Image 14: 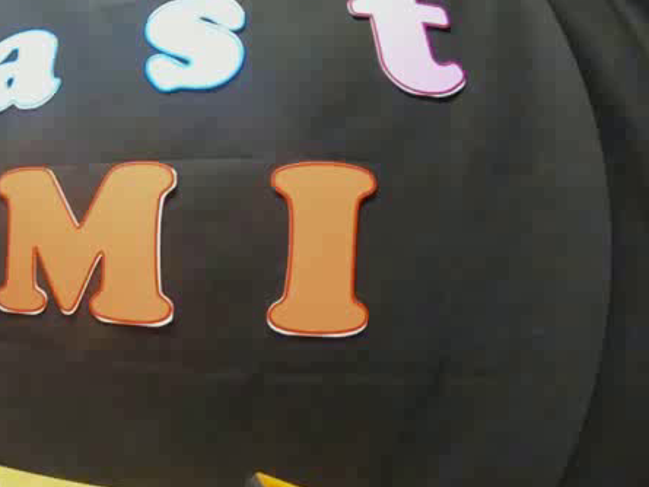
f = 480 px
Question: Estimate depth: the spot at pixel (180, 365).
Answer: Close to 73.2 cm.

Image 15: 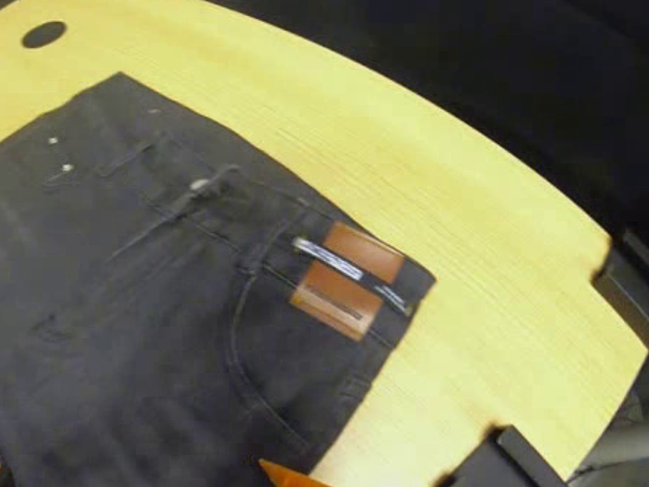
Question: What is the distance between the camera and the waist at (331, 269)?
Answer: Somewhere near 25.1 cm.

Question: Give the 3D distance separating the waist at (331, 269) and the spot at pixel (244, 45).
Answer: Best guess: 26.7 cm.

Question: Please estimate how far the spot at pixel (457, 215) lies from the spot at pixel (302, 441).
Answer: Best guess: 18.7 cm.

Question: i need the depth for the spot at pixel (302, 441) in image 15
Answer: About 21.5 cm.

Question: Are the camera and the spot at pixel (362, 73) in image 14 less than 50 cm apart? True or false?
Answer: false

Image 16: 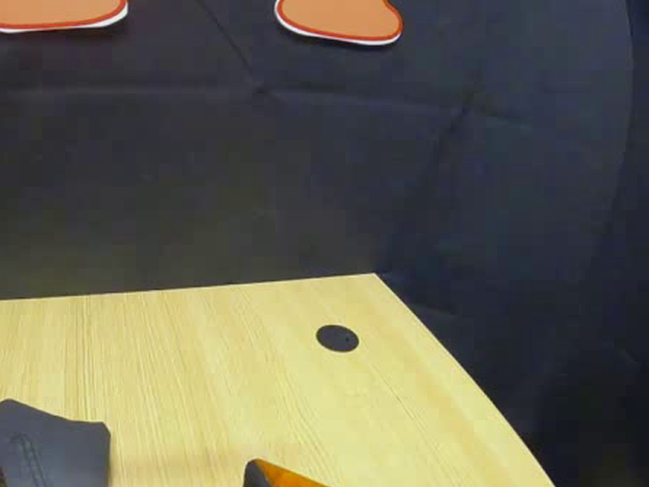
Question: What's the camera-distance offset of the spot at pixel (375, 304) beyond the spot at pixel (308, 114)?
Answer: My estimate is 13.9 cm.

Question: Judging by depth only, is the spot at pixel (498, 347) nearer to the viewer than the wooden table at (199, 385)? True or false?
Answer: false

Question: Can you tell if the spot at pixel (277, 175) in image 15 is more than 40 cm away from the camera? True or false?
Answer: false

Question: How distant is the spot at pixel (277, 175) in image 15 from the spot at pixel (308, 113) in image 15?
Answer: Around 7.9 cm.

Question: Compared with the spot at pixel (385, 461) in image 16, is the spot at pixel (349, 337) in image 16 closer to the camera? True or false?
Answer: false

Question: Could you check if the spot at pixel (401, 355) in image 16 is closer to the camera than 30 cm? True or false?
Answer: false

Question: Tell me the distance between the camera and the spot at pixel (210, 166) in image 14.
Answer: 74.4 cm.

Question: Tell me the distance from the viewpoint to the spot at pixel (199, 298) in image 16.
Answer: 60.2 cm from the camera.

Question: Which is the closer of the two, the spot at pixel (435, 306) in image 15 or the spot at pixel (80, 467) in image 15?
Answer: The spot at pixel (80, 467) in image 15, by the look of it.

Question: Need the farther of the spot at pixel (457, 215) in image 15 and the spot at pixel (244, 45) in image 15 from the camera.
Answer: I'd go with the spot at pixel (244, 45) in image 15.

